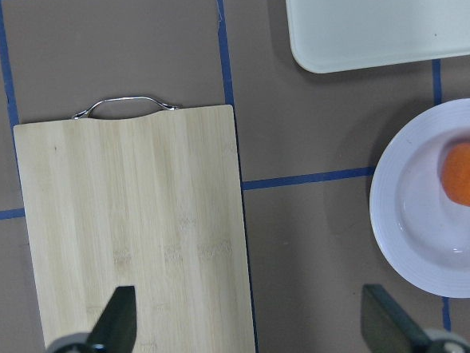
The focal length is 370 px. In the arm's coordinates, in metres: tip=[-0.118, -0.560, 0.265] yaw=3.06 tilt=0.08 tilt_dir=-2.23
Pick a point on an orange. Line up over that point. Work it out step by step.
Orange: at (456, 164)
Where the gripper would land: (220, 201)
Error right in the image ~ 0.261 m
Error up in the image ~ 0.038 m
Image right, in the arm's axes = (cos(yaw), sin(yaw)) = (cos(3.06), sin(3.06)) = (-0.997, 0.082)
Image up, in the arm's axes = (-sin(yaw), cos(yaw)) = (-0.082, -0.997)
Move = error right * image right + error up * image up = 0.261 * (-0.997, 0.082) + 0.038 * (-0.082, -0.997) = (-0.263, -0.016) m
New position = tip + move = (-0.118, -0.560) + (-0.263, -0.016) = (-0.381, -0.576) m
Length of the move = sqrt((-0.263)**2 + (-0.016)**2) = 0.263 m
Lined up to begin with (within 0.02 m)? 0.263 >= 0.02, so no
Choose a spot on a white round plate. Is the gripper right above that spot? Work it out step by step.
White round plate: at (420, 228)
Where the gripper would land: (220, 201)
Error right in the image ~ 0.233 m
Error up in the image ~ -0.036 m
Image right, in the arm's axes = (cos(yaw), sin(yaw)) = (cos(3.06), sin(3.06)) = (-0.997, 0.082)
Image up, in the arm's axes = (-sin(yaw), cos(yaw)) = (-0.082, -0.997)
Move = error right * image right + error up * image up = 0.233 * (-0.997, 0.082) + (-0.036) * (-0.082, -0.997) = (-0.229, 0.055) m
New position = tip + move = (-0.118, -0.560) + (-0.229, 0.055) = (-0.347, -0.505) m
Length of the move = sqrt((-0.229)**2 + 0.055**2) = 0.236 m
Lined up (within 0.02 m)? 0.236 >= 0.02, so no
